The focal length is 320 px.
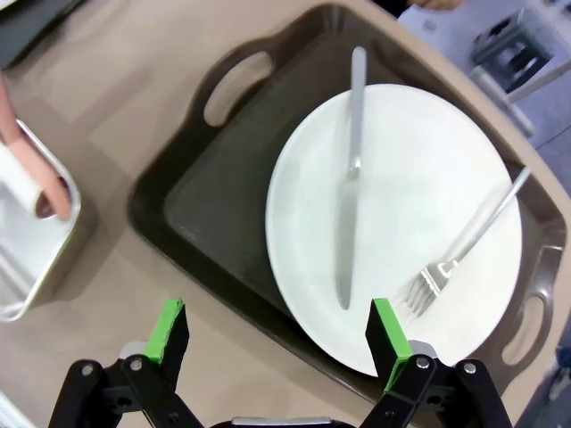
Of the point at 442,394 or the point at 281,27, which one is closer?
the point at 442,394

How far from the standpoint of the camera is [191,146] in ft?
0.800

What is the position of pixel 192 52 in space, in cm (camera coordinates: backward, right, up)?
(-26.7, -8.9, 15.8)

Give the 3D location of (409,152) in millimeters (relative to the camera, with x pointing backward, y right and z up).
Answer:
(-270, 110, 61)

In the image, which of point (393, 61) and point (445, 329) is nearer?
point (445, 329)

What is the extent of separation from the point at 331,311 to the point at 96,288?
0.192 m

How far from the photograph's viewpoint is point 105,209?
24.0cm

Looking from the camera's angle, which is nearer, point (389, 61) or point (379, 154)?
point (379, 154)

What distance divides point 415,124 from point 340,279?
15.6 cm

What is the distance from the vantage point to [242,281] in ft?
0.813

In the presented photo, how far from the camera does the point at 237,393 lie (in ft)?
0.783

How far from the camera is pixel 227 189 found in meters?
0.255

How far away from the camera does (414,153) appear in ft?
0.889

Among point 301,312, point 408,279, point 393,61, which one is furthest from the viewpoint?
point 393,61

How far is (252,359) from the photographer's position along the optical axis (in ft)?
0.801

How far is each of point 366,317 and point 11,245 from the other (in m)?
0.324

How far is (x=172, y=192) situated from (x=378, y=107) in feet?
0.617

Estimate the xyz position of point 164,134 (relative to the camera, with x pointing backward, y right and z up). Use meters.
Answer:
(-0.255, -0.103, 0.073)

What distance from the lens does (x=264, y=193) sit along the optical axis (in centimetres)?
26.0

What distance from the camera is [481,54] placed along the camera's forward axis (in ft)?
4.104

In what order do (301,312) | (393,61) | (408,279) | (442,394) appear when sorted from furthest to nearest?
(393,61), (408,279), (301,312), (442,394)

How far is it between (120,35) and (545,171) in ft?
1.716

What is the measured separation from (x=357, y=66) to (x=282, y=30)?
75 mm
